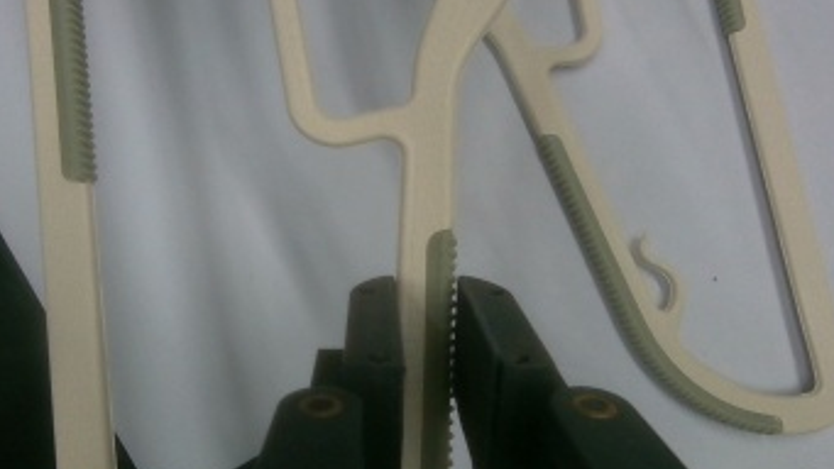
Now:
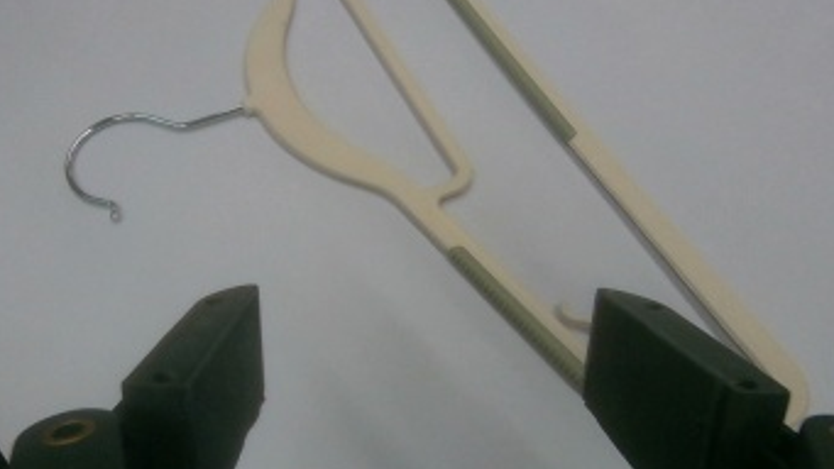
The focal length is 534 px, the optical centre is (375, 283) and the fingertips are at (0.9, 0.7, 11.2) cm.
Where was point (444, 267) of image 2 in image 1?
[532, 154]
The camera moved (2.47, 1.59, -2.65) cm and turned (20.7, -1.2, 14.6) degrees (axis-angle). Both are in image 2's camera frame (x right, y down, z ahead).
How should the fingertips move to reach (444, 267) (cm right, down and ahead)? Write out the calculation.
In image 1: (532, 154)
Lens distortion: small
With the camera's turn undone = (532, 154) rotated by (-20.7, 1.2, -14.6) degrees = (526, 312)
Disparity in x = 526 - 444 = 82 px
Pixels from centre = 526 - 375 = 151 px
Depth = (focal length × move right - pixels from centre × move ahead) / disparity = (534 × 2.47 - 151 × (-2.65)) / 82 = (1318.98 - (-400.15)) / 82 = 1719.13 / 82 = 21.0 cm
Right of the camera = (x - centre x) × depth / focal length = (444 - 375) × 21.0 / 534 = 2.7 cm
Down from the camera = (y - centre y) × depth / focal length = (267 - 283) × 21.0 / 534 = -0.6 cm
From the fingertips = (right, down, depth) - fingertips = (2.7, -0.6, 21.0) - (0.9, 0.7, 11.2) = (1.8, -1.3, 9.8) cm
Between the fingers? no
